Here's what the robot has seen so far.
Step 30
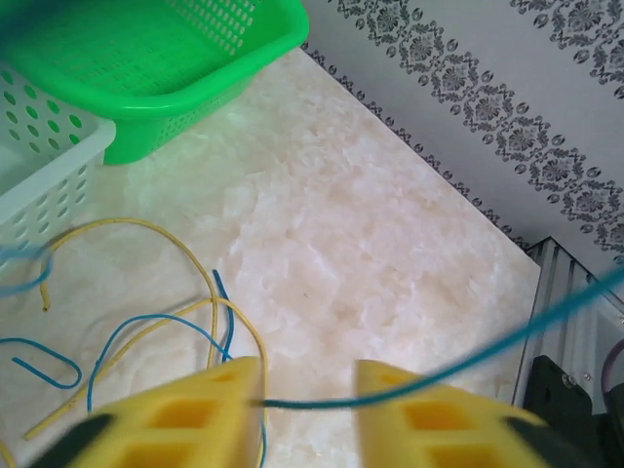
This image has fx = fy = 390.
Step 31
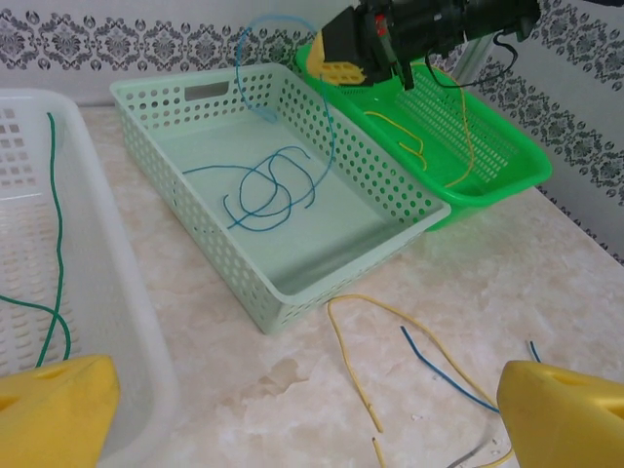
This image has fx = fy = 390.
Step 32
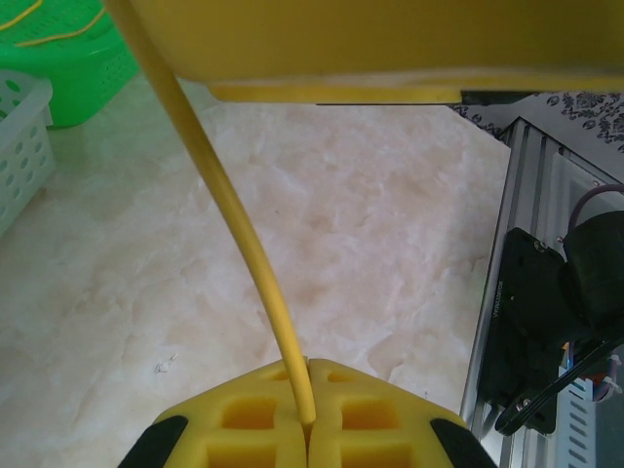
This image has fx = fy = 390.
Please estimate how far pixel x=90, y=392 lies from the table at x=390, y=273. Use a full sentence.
Pixel x=90, y=392 and the table at x=390, y=273 sit about 24cm from each other.
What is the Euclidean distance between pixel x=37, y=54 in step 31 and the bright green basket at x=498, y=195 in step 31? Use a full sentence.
Pixel x=37, y=54 in step 31 and the bright green basket at x=498, y=195 in step 31 sit about 59cm from each other.
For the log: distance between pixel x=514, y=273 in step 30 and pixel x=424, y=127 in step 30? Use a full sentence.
From pixel x=514, y=273 in step 30 to pixel x=424, y=127 in step 30 it is 24cm.
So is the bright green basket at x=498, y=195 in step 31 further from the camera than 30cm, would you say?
yes
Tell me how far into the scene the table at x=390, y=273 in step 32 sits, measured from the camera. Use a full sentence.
The distance between the camera and the table at x=390, y=273 in step 32 comes out to 34cm.
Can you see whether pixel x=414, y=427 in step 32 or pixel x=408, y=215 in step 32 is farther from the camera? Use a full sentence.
Ranking pixel x=414, y=427 in step 32 and pixel x=408, y=215 in step 32 by depth, the farther comes out as pixel x=408, y=215 in step 32.
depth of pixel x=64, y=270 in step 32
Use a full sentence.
Along the camera's viewing axis, pixel x=64, y=270 in step 32 is 26cm out.
